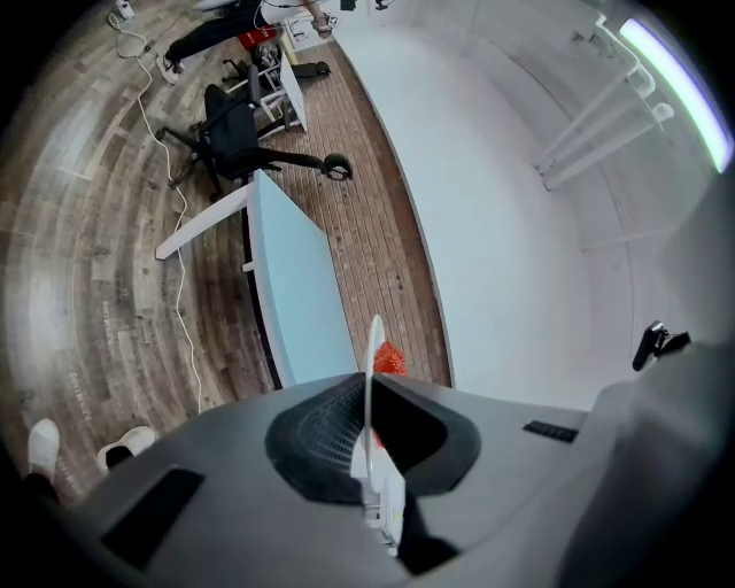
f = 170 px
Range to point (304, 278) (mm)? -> 686
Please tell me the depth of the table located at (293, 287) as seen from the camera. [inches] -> 22.5
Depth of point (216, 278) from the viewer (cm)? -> 96.5
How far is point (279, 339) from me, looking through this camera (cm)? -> 44.9
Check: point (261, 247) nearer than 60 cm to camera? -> Yes.
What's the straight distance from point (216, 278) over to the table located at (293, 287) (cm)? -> 87.5
